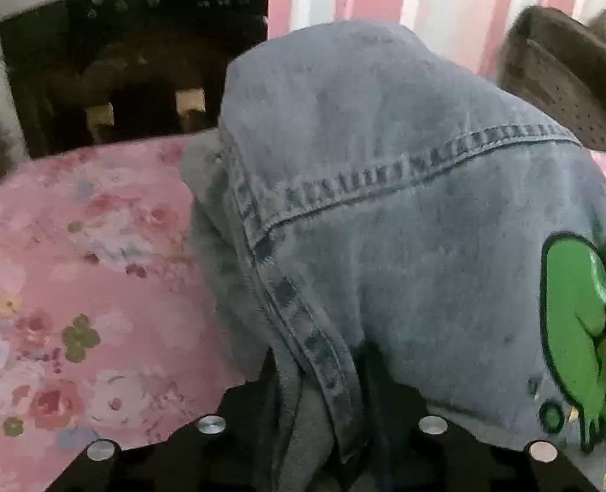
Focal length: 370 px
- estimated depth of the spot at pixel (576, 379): 9.3 centimeters
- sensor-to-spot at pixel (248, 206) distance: 11.7 centimeters
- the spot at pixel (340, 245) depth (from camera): 10.9 centimeters
